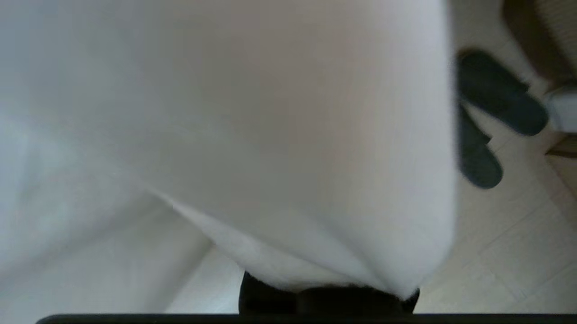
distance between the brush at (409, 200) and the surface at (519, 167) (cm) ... can't see any brush
depth to the surface at (527, 139) (cm) ... 72.3
the surface at (535, 112) depth estimate (cm) ... 68.5
